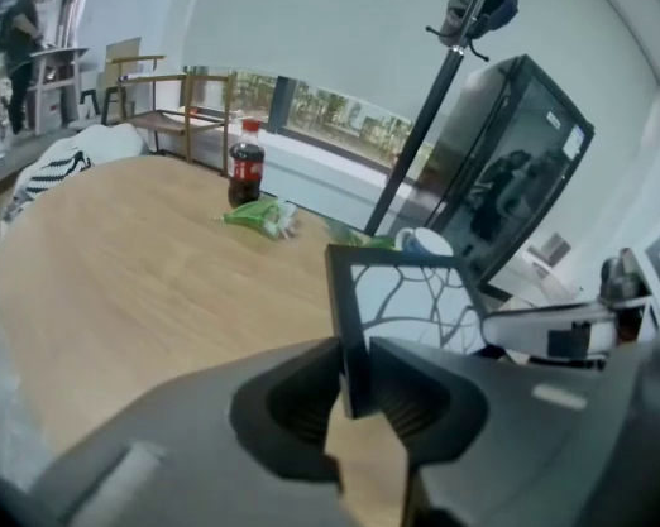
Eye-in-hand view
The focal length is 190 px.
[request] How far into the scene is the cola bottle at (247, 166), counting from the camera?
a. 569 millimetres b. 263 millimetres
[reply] b. 263 millimetres
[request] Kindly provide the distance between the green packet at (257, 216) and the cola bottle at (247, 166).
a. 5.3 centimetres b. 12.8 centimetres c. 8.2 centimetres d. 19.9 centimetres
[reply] c. 8.2 centimetres
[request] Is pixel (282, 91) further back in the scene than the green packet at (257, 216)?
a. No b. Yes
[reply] b. Yes
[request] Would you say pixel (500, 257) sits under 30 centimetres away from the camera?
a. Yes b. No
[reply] b. No
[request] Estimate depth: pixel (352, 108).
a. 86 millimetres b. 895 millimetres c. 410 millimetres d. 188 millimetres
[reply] b. 895 millimetres
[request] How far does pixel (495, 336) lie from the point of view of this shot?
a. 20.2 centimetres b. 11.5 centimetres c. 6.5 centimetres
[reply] b. 11.5 centimetres
